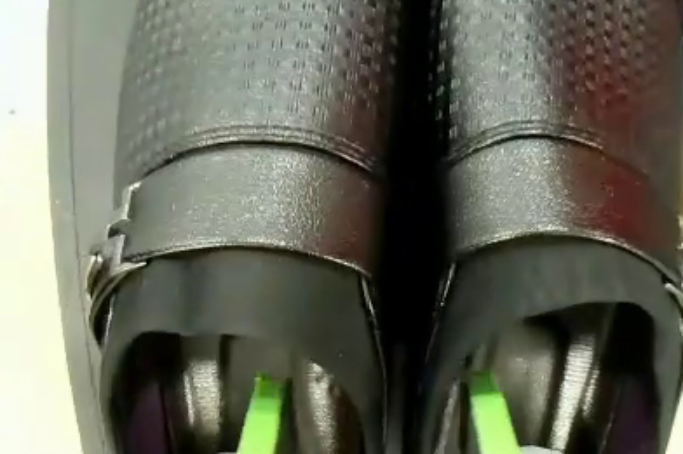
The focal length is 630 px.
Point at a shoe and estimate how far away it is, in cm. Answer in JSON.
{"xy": [237, 258], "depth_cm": 11.2}
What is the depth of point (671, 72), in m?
0.149
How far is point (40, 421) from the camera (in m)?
0.293
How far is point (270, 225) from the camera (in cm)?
12.0
